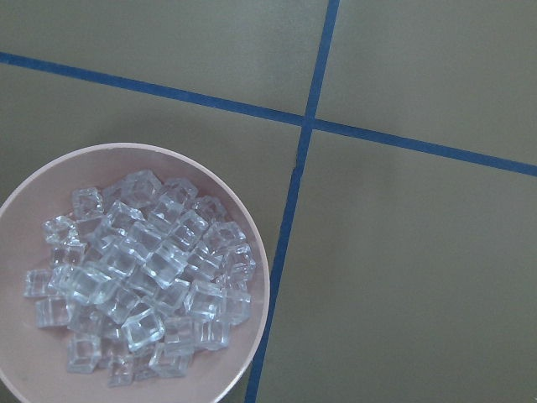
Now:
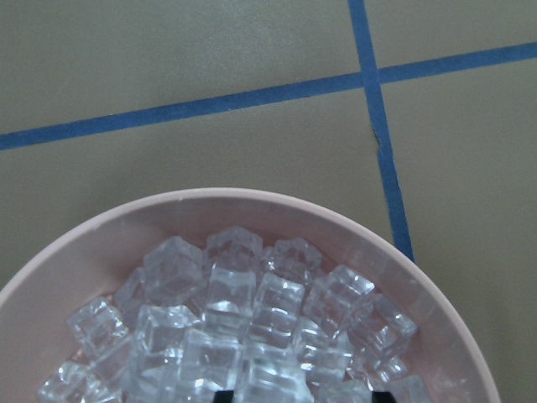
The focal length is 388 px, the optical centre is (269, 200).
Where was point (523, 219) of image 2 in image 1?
[362, 243]
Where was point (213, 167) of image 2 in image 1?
[190, 138]
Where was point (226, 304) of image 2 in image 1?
[162, 215]
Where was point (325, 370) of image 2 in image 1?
[204, 274]
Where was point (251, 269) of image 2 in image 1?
[183, 204]
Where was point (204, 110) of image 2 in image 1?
[198, 101]
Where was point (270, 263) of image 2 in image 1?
[196, 205]
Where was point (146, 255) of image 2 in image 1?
[129, 174]
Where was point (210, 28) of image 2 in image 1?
[222, 51]
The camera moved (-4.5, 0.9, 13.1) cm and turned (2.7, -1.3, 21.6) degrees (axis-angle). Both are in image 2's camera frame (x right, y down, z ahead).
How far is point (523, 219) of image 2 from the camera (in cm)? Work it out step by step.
In image 1: (362, 243)
Lens distortion: small
Without the rotation = (362, 243) rotated by (-2.7, 1.3, -21.6) degrees = (384, 222)
Disparity in x = 384 - 523 = -139 px
Pixels from centre = 384 - 269 = 115 px
Depth = (focal length * move right - pixels from centre * move ahead) / disparity = (388 * (-4.5) - 115 * 13.1) / (-139) = (-1746 - 1506.5) / (-139) = -3252.5 / (-139) = 23.4 cm
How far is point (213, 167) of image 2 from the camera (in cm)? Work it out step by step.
In image 1: (190, 138)
Lens distortion: small
Without the rotation = (190, 138) rotated by (-2.7, 1.3, -21.6) degrees = (186, 188)
Disparity in x = 186 - 213 = -27 px
Pixels from centre = 186 - 269 = -83 px
Depth = (focal length * move right - pixels from centre * move ahead) / disparity = (388 * (-4.5) - (-83) * 13.1) / (-27) = (-1746 - (-1087.3)) / (-27) = -658.7 / (-27) = 24.4 cm
